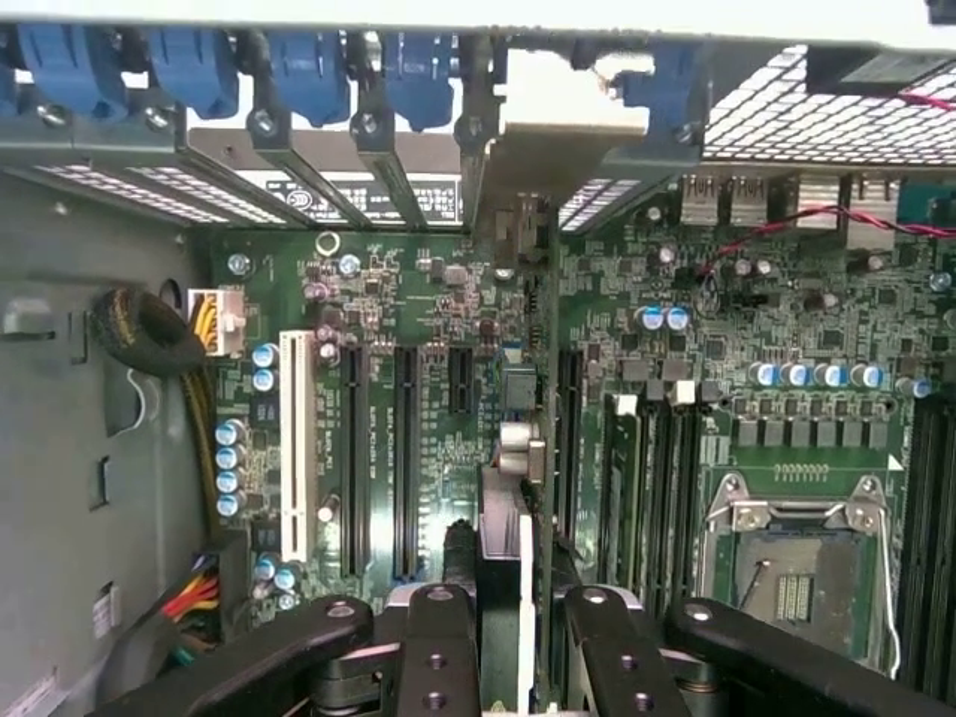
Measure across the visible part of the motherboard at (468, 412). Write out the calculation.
True size ≈ 27.5 cm
Opposite edges: (218, 392), (913, 448)
Apparent size = sqrt((913 - 218)^2 + (448 - 392)^2) = 697 px
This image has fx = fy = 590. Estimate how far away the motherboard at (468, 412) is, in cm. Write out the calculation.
Depth = focal length * true size / apparent size = 590 * 27.5 / 697 = 23.3 cm
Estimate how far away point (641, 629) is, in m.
0.095
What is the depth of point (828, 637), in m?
0.237
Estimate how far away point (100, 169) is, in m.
0.129
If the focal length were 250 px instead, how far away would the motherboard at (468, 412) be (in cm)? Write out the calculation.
Depth = focal length * true size / apparent size = 250 * 27.5 / 697 = 9.9 cm
